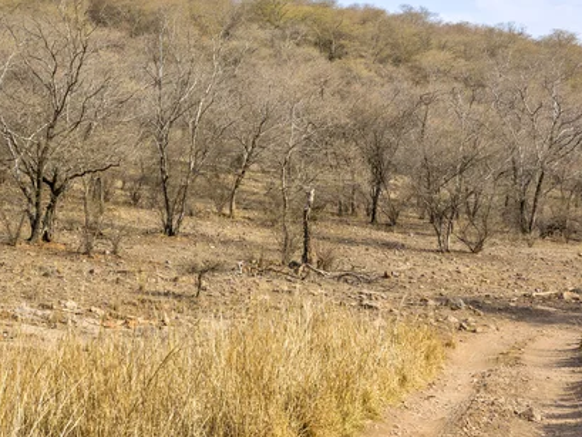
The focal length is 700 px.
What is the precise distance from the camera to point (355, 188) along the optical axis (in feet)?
93.6

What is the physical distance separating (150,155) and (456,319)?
15.5 metres

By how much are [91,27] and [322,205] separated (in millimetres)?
14221

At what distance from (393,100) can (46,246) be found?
19.7 metres

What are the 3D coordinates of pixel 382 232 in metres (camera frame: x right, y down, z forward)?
(3.09, 0.48, 23.97)

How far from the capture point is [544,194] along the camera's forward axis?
28229mm

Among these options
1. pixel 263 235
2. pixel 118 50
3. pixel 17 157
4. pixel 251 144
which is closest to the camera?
pixel 17 157

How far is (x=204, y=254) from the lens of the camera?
16189 millimetres

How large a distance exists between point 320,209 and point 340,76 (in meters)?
20.1

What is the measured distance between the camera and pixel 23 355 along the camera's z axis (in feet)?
14.5

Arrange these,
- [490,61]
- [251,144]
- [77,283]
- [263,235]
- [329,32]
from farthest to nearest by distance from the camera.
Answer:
[329,32], [490,61], [251,144], [263,235], [77,283]

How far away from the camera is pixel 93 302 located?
1003 centimetres

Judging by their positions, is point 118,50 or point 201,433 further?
point 118,50

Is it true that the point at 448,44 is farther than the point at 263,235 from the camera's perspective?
Yes

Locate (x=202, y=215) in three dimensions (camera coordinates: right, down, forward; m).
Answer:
(-3.03, -0.10, 23.94)

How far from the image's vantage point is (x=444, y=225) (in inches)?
844

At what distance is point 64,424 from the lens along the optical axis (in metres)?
4.13

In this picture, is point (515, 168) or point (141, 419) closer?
point (141, 419)

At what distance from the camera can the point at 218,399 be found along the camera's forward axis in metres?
4.67

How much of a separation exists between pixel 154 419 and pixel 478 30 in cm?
7612

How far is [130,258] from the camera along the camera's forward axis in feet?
47.4

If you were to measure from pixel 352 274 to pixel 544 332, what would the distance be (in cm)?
429

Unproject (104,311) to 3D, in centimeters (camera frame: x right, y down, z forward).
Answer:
(-249, 123, 931)
